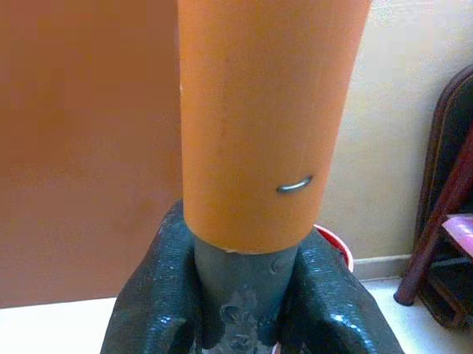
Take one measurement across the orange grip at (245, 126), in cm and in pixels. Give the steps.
Actual size ≈ 2.6 cm
Edge pixels: (181, 126), (338, 126)
Apparent size = 338 - 181 = 157 px
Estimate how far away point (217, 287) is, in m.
0.066
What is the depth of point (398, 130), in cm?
79.6
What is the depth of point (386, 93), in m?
0.745
